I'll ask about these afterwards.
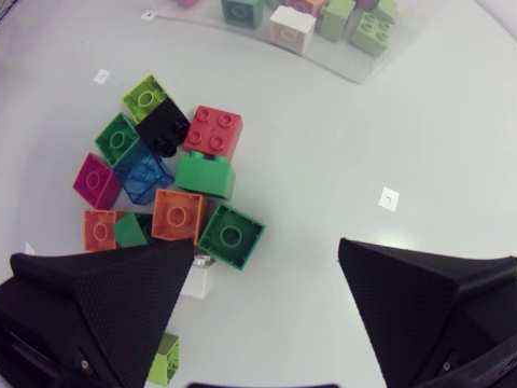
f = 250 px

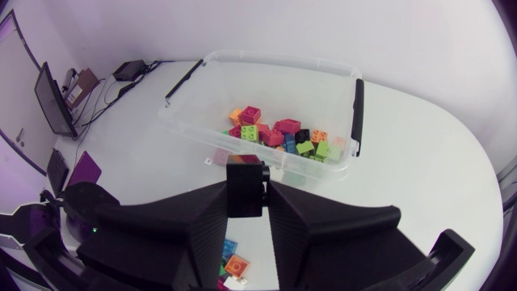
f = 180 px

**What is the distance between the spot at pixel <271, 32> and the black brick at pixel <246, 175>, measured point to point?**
Close to 515mm.

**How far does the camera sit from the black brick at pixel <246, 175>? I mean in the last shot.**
It's roughly 99mm from the lens.

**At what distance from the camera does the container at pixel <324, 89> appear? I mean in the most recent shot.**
Looks like 290mm.

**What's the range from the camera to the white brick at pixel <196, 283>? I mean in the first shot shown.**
134mm.

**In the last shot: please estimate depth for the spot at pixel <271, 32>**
I'd estimate 488mm.

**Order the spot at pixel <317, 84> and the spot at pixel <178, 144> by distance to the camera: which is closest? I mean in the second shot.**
I'd say the spot at pixel <317, 84>.

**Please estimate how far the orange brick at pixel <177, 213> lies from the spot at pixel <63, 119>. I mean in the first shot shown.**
Roughly 171mm in a straight line.

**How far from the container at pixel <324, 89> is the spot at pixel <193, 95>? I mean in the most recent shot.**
About 232mm.

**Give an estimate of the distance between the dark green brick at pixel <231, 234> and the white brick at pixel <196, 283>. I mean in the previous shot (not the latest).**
It's about 38mm.

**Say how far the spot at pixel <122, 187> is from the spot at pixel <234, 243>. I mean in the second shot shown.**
My estimate is 356mm.

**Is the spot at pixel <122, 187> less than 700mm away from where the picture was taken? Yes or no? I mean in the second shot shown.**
yes

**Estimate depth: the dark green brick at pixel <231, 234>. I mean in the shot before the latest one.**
It's roughly 152mm from the lens.

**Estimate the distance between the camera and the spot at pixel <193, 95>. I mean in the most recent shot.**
Roughly 319mm from the viewpoint.

